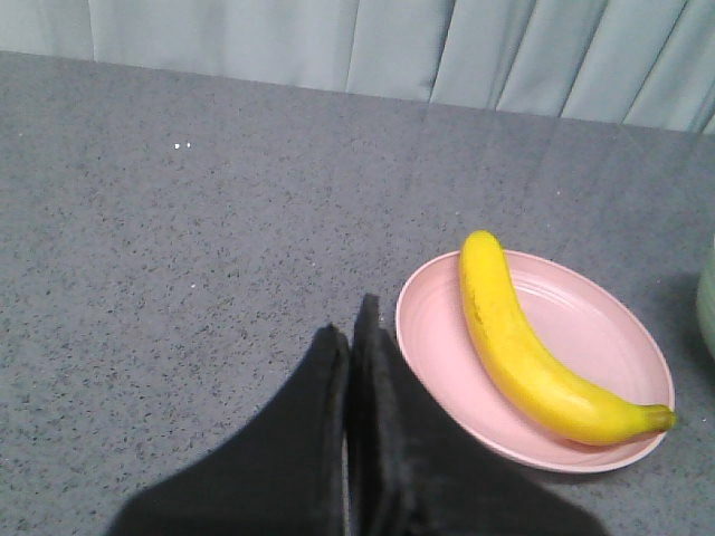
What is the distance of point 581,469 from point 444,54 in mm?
534

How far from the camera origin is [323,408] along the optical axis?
8.1 cm

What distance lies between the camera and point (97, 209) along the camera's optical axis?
1.567 feet

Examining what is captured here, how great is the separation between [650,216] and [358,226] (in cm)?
33.1

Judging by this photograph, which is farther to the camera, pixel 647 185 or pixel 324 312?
pixel 647 185

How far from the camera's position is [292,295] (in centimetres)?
43.0

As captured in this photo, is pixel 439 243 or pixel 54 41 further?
pixel 54 41

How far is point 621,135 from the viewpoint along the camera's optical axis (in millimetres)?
756

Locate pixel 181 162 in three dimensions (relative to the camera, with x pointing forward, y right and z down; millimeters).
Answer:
(551, -178, -81)

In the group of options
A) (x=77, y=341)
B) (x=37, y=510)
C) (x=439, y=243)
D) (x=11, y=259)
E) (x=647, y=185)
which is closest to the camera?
(x=37, y=510)

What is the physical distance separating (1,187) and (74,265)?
128mm

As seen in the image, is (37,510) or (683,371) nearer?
(37,510)

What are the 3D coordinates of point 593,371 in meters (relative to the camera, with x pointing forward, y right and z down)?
(0.410, 0.175, 0.095)

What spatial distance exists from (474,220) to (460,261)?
0.394ft

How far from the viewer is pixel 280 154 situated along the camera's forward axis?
58.9cm

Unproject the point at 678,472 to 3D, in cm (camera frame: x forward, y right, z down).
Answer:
(35.9, 20.9, 15.0)

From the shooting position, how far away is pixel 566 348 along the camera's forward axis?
424 mm

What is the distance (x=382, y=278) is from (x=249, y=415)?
6.52 inches

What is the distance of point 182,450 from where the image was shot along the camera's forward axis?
12.73 inches

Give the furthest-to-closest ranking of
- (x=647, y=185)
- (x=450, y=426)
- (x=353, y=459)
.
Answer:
1. (x=647, y=185)
2. (x=353, y=459)
3. (x=450, y=426)

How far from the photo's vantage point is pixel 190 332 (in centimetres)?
39.0

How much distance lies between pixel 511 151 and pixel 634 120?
24.3 centimetres

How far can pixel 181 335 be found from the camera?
15.22 inches
